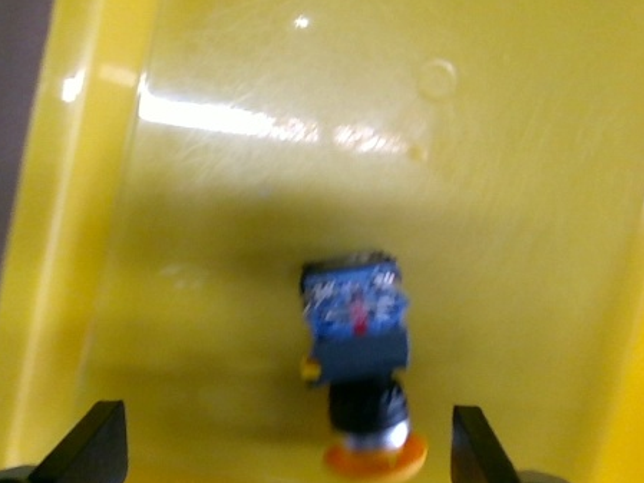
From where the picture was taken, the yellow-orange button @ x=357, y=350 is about 195 millimeters away.
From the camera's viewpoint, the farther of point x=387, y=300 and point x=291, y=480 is point x=291, y=480.
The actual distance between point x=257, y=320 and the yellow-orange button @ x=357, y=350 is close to 45 millimeters.
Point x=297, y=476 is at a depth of 229 millimeters.
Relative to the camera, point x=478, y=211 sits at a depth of 220 millimeters.
